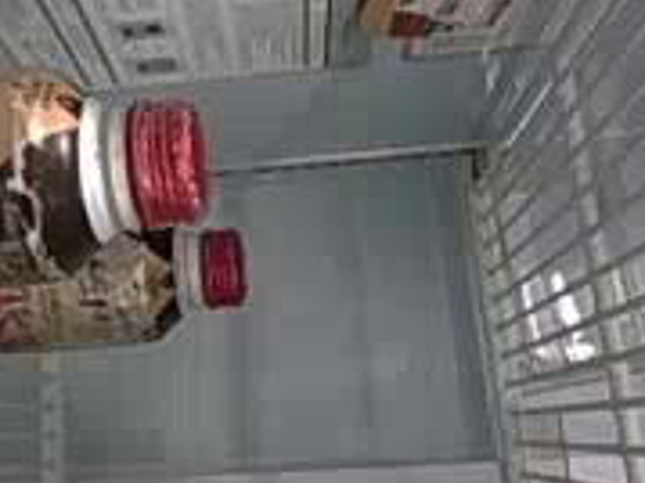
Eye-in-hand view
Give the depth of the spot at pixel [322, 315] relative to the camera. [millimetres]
521
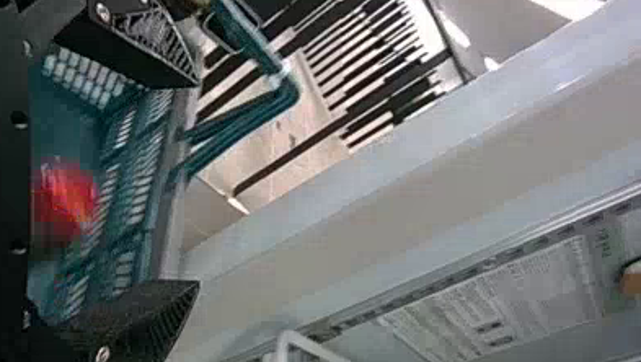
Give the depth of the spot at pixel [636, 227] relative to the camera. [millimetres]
201
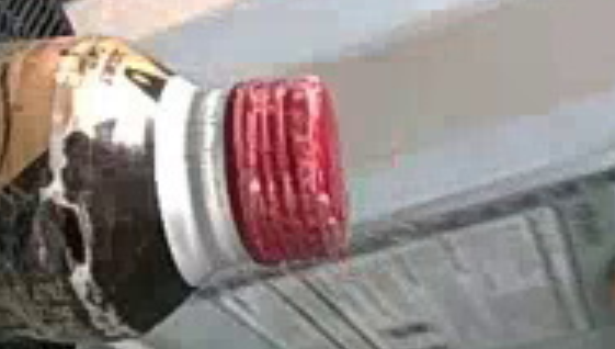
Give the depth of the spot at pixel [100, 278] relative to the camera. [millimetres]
120
